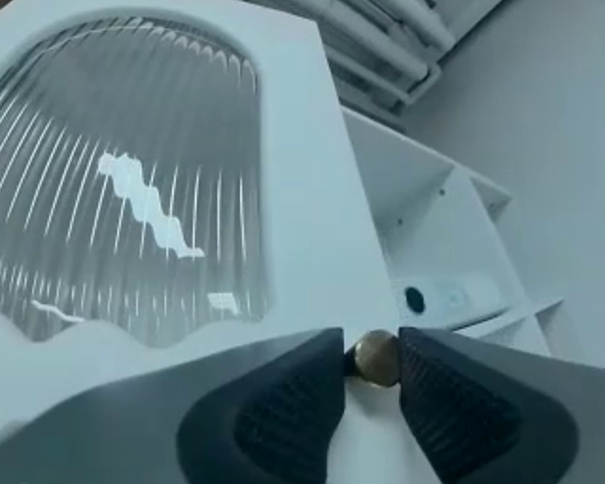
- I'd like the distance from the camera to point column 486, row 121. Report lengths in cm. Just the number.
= 84.6
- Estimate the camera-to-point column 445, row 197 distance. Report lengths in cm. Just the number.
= 54.5
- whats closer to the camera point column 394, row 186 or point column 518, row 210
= point column 394, row 186
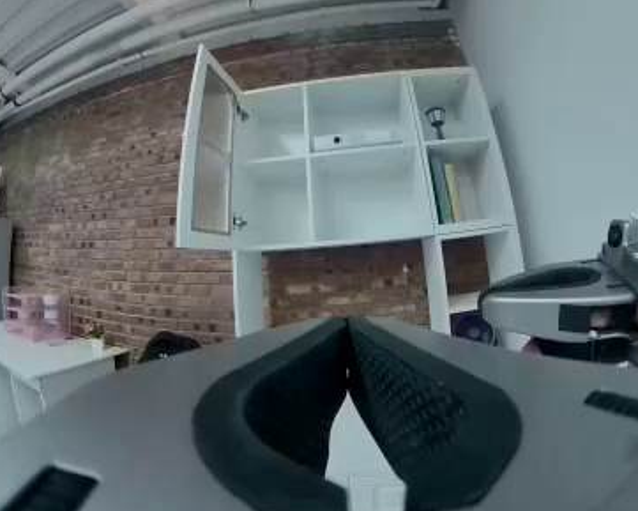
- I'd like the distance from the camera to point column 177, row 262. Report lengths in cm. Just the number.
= 142.4
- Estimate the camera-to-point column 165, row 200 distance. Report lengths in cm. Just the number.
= 143.3
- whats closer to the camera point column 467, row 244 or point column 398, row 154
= point column 398, row 154
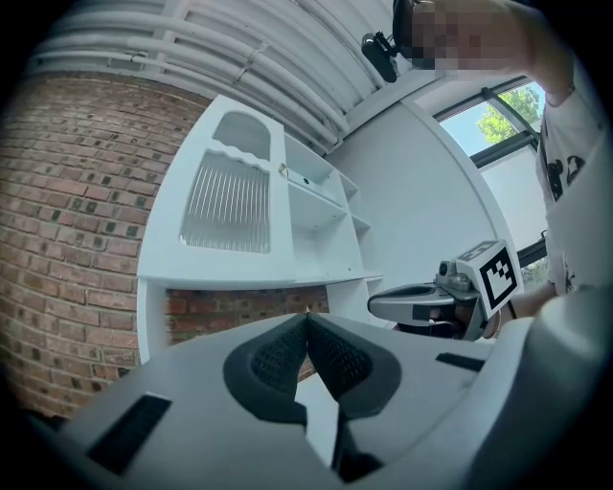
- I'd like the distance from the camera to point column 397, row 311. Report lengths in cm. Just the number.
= 15.6
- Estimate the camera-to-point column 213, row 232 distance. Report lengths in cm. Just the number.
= 25.8
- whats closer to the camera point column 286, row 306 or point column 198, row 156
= point column 198, row 156
